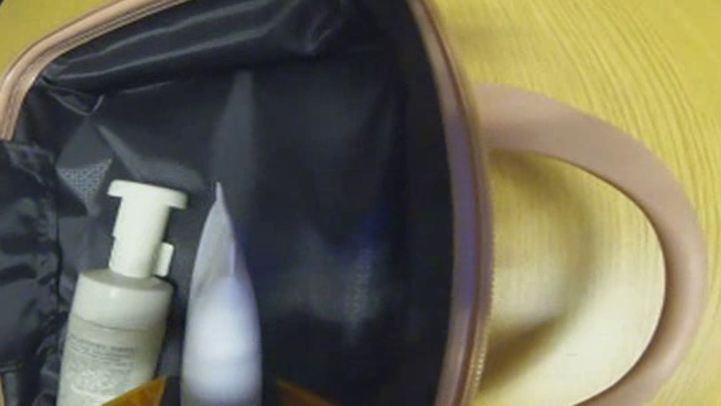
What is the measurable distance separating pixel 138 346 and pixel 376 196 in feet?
0.379

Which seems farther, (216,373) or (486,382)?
(486,382)

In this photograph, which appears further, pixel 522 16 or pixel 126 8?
pixel 522 16

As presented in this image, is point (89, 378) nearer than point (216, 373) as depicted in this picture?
No

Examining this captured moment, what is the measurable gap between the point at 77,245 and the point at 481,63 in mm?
225

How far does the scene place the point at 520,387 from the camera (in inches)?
6.09

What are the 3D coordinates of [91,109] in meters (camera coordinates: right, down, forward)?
(-0.138, -0.061, 0.189)

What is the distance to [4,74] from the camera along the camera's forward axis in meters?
0.149

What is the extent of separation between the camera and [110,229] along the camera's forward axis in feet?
0.584

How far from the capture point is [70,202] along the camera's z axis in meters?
0.180

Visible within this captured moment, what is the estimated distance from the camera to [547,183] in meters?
0.167

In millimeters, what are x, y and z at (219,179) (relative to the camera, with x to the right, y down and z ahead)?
(-59, -12, 174)

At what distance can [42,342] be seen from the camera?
17.1cm

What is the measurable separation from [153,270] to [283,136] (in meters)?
0.085

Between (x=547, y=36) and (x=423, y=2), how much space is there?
103 mm

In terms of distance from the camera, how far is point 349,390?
0.148 metres

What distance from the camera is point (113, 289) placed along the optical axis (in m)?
0.141

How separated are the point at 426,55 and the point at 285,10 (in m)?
0.071

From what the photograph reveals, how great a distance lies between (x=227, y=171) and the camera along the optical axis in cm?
17.4

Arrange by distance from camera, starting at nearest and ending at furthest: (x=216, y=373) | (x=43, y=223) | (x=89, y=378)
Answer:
1. (x=216, y=373)
2. (x=89, y=378)
3. (x=43, y=223)

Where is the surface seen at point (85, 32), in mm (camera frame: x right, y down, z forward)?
(-120, -96, 155)

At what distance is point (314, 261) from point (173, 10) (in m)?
0.132

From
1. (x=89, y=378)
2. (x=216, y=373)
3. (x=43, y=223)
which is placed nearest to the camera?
(x=216, y=373)
